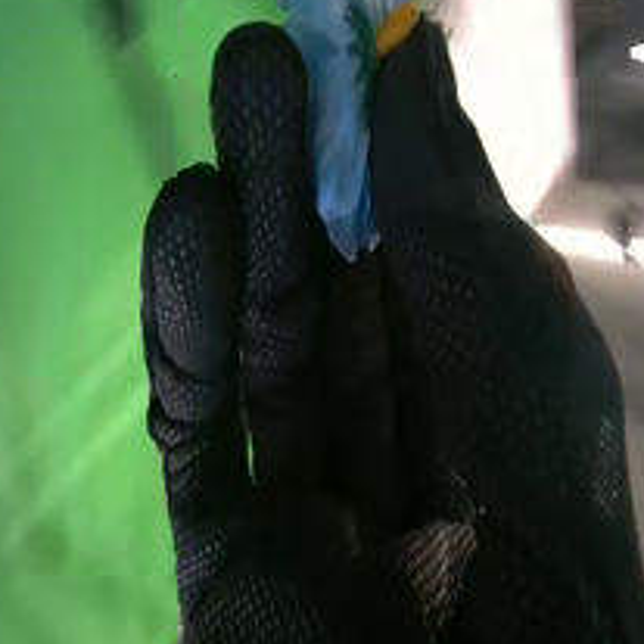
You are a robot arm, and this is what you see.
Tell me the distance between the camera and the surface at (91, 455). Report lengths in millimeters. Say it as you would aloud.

one thousand one hundred eleven millimetres

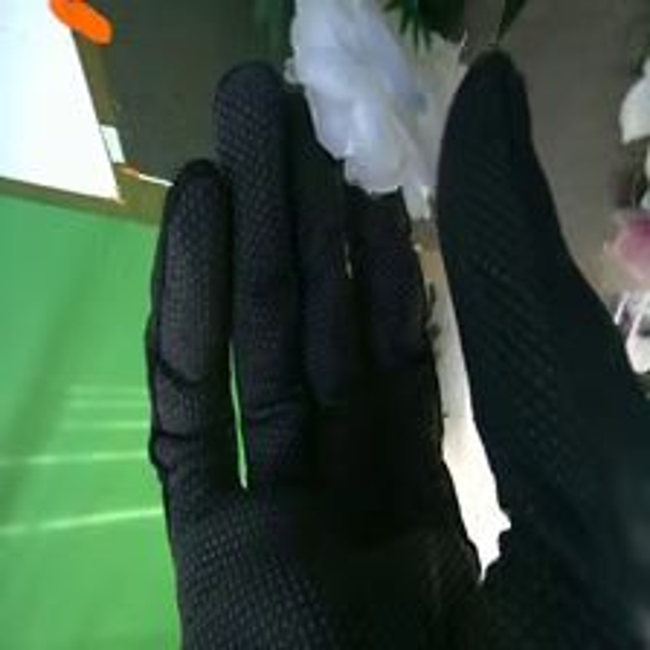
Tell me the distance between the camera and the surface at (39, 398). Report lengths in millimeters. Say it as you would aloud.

nine hundred sixty-five millimetres

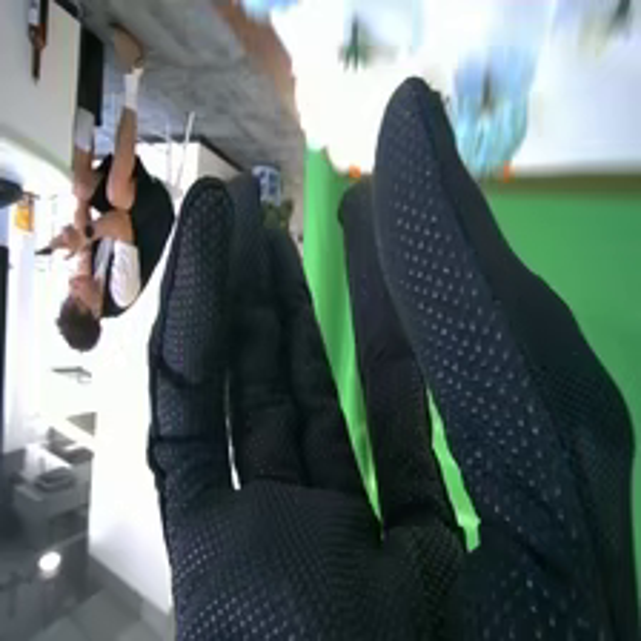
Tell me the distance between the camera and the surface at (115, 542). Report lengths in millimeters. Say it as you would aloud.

three thousand one hundred fifty-two millimetres

